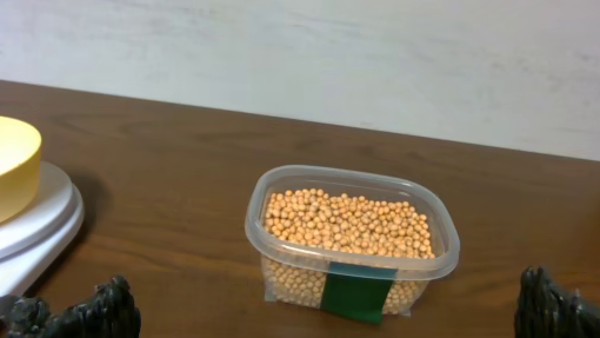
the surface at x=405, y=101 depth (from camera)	0.603 meters
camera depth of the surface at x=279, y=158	0.506 meters
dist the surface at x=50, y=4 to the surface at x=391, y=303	0.593 meters
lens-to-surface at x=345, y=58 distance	0.573 meters
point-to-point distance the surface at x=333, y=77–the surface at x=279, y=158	0.169 meters
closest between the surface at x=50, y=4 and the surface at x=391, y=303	the surface at x=391, y=303
